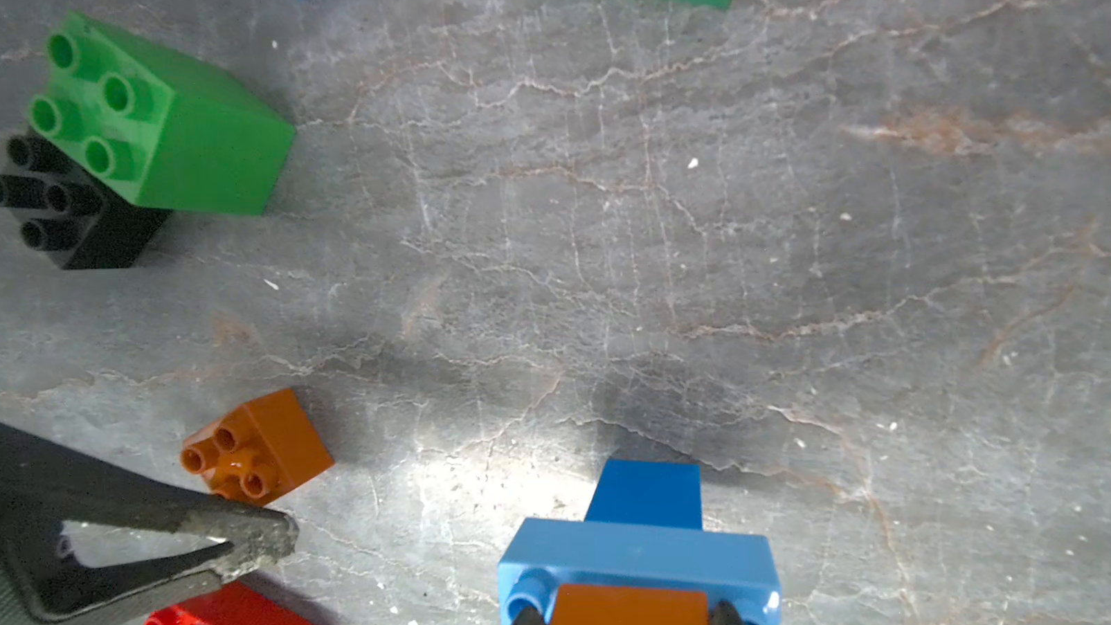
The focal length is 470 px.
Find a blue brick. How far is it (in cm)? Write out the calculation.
Position in the image: (645, 493)
Opposite edges: (596, 489), (700, 497)
Size in the image = √((700 - 596)² + (497 - 489)²) = 104 px
Real size ≈ 3.2 cm
Depth = focal length · real size / size in the image = 470 · 3.2 / 104 = 14.5 cm
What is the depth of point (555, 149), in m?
0.143
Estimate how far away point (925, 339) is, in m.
0.139
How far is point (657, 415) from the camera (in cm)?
15.5
